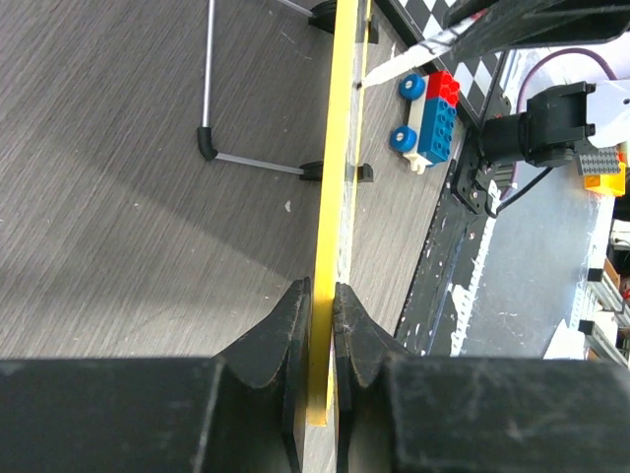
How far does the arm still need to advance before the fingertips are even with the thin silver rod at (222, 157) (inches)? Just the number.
7.3
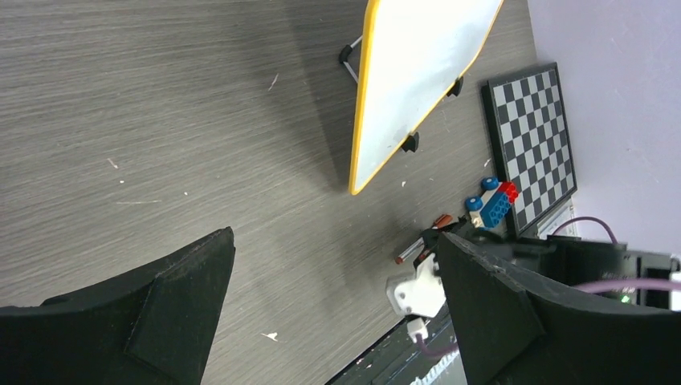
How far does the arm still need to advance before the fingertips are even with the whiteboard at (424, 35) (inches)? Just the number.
9.1
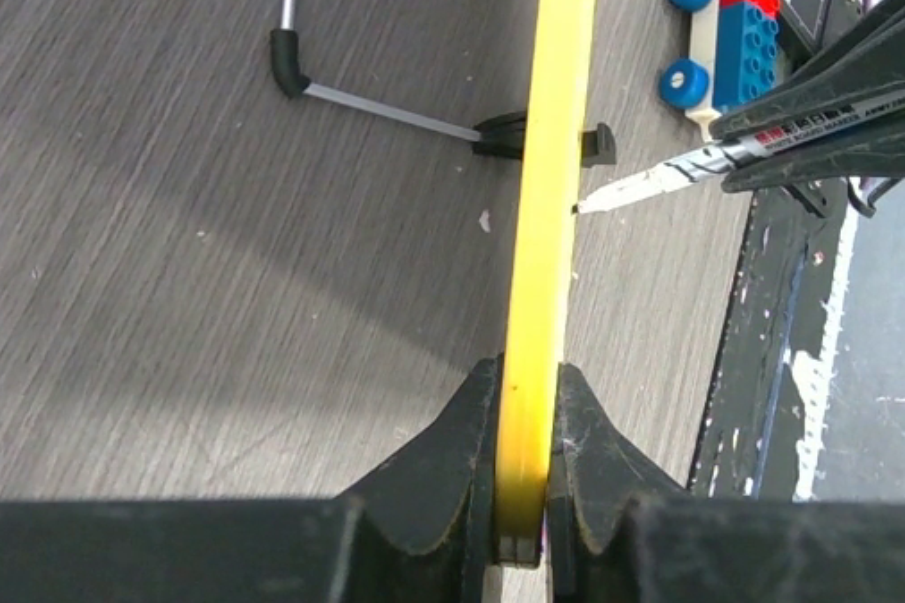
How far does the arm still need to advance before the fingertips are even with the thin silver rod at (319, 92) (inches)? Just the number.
6.9
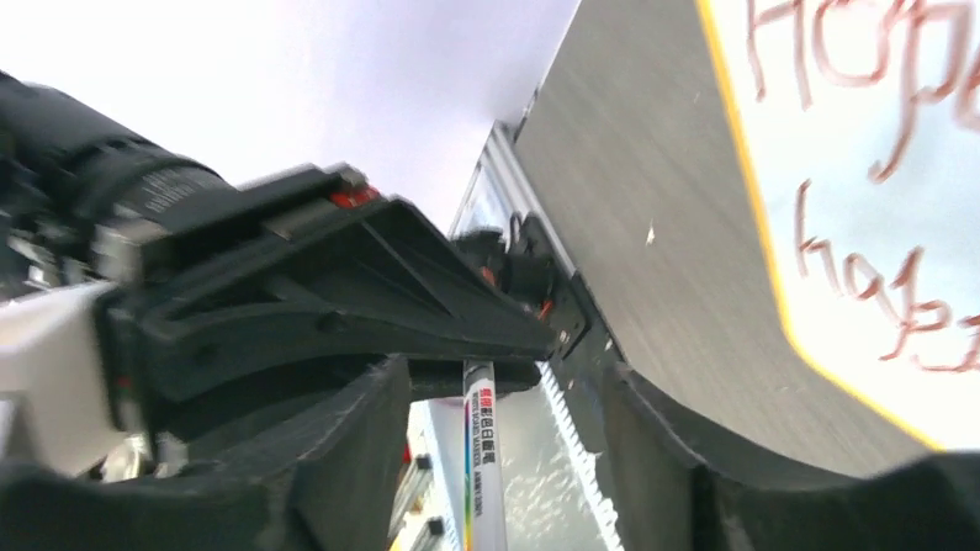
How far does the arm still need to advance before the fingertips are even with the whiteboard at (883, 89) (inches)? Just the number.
3.2
